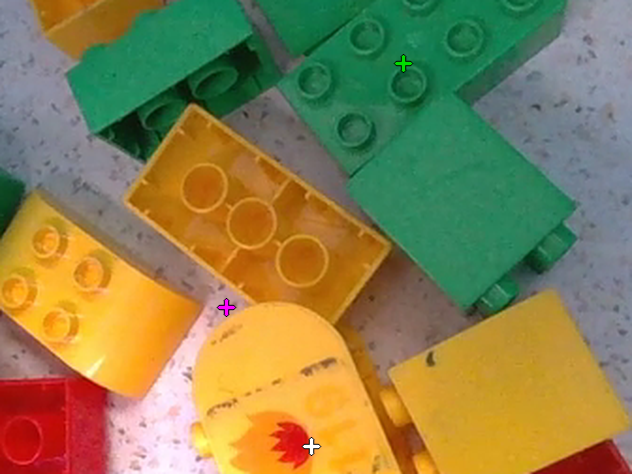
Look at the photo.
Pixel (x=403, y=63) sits 182 mm from the camera.
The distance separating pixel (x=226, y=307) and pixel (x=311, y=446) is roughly 55 mm.
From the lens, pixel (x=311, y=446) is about 159 mm away.
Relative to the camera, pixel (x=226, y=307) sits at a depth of 202 mm.
